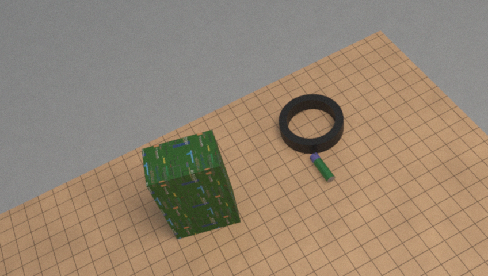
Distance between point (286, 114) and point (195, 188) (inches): 9
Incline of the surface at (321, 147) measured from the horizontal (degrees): 90
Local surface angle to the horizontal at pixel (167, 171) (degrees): 0
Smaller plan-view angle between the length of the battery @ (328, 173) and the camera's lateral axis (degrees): 63
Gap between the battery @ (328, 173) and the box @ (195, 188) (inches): 5
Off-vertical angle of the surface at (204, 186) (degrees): 0
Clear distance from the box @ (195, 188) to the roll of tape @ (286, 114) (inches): 4
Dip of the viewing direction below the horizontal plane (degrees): 53
